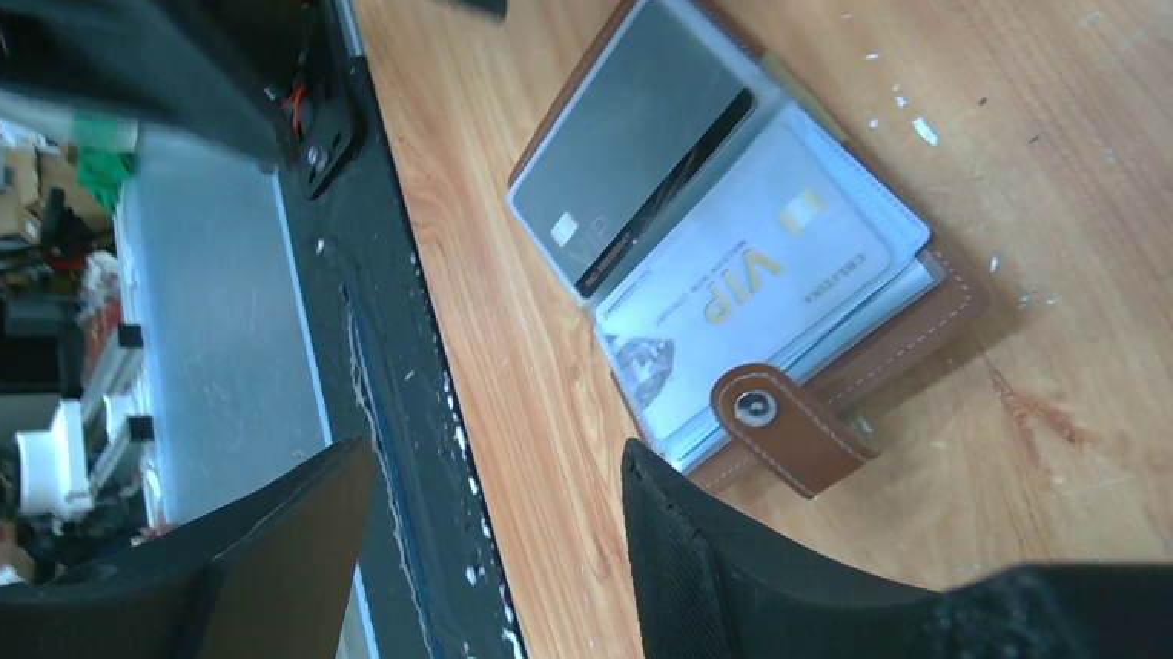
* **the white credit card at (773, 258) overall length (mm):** 87
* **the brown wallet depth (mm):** 162
